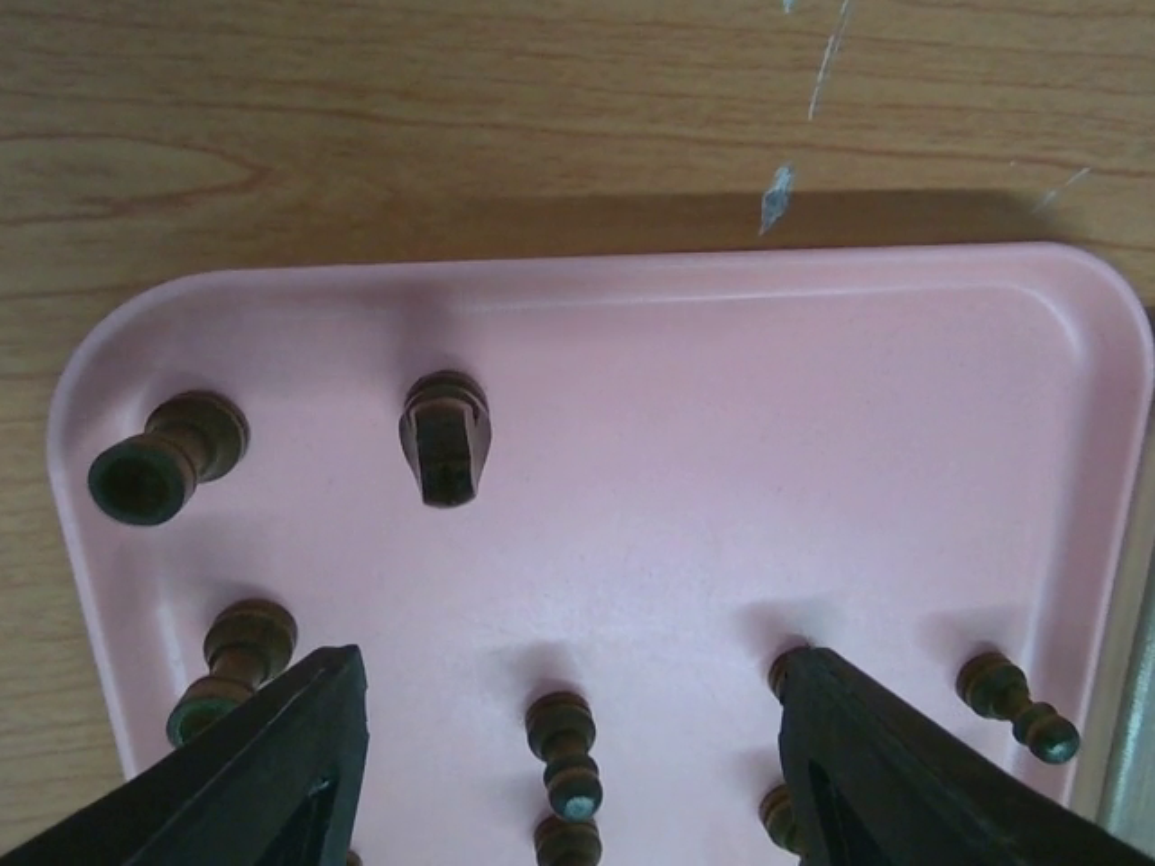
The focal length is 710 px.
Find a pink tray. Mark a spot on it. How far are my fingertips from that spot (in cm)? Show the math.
Where the fingertips would meet: pixel (575, 690), depth ≈ 9.5 cm
Pink tray: pixel (868, 451), depth ≈ 15.9 cm
Forward = object depth − fingertip depth = 15.9 − 9.5 = 6.4 cm
Right of the fingertips ≈ 6.7 cm
Down from the fingertips ≈ -3.1 cm
Straight-line distance = √(forward² + right² + down²) = √(6.4² + 6.7² + (-3.1)²) = 9.8 cm
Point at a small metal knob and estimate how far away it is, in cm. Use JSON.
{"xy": [993, 686], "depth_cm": 17.4}
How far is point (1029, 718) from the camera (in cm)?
16.4
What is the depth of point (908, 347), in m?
0.154
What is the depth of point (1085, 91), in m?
0.147
